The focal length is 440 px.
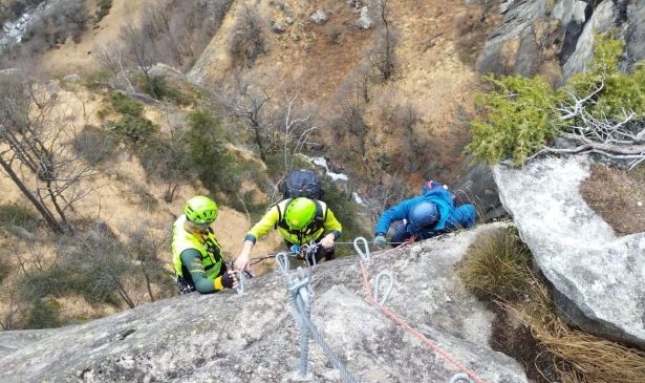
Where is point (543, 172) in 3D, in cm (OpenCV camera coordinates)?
(206, -18, 414)

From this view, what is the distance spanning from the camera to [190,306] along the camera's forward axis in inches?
198

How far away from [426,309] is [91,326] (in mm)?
3871

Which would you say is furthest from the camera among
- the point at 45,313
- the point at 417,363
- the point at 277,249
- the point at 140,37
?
the point at 140,37

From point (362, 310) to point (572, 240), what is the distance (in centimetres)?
182

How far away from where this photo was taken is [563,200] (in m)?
3.94

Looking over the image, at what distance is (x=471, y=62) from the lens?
29172 millimetres

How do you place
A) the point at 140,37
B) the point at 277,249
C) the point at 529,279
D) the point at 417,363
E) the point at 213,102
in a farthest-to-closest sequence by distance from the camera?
the point at 140,37, the point at 213,102, the point at 277,249, the point at 529,279, the point at 417,363

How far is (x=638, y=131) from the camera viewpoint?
4.15m

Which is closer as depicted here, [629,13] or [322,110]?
[629,13]

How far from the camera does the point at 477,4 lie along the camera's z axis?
32.3 m

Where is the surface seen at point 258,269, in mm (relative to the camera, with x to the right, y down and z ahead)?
(-2703, 3275, 18646)

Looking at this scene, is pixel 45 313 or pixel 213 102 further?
pixel 213 102

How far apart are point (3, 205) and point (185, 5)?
36393mm

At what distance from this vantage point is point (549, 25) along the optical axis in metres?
24.9

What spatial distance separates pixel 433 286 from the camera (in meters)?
4.60

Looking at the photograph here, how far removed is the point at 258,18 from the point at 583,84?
118 feet

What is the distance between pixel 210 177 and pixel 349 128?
12.3 metres

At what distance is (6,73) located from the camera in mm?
23568

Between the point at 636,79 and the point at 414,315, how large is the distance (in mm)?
3061

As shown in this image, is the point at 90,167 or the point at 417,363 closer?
the point at 417,363

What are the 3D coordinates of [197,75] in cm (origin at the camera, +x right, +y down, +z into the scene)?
(-1072, -1000, 3792)

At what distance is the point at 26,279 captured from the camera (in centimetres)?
1375
